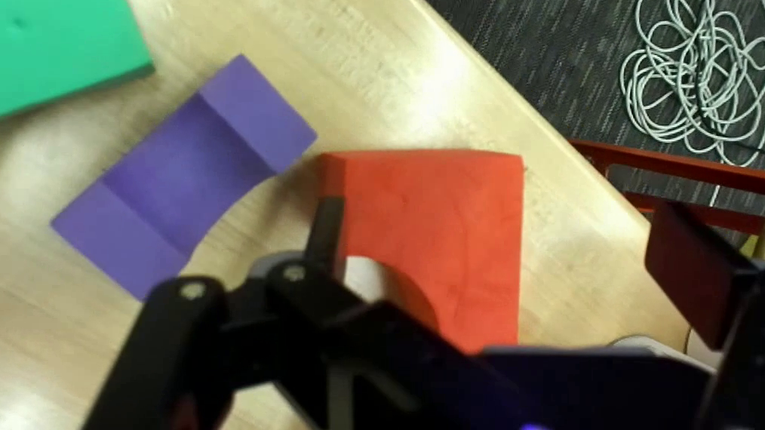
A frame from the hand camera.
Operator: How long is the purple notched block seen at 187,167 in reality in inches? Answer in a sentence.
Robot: The span of the purple notched block seen at 187,167 along its longest direction is 3.0 inches.
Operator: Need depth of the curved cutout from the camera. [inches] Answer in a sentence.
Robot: From the lens, the curved cutout is about 7.9 inches away.
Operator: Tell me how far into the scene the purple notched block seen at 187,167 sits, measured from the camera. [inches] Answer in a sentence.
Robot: Along the camera's viewing axis, the purple notched block seen at 187,167 is 7.0 inches out.
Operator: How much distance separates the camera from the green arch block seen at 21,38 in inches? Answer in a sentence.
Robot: In camera coordinates, the green arch block seen at 21,38 has a depth of 6.1 inches.
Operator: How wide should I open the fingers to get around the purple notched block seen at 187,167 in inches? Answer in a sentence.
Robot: To fit around the purple notched block seen at 187,167, the fingers should spread 1.4 inches.
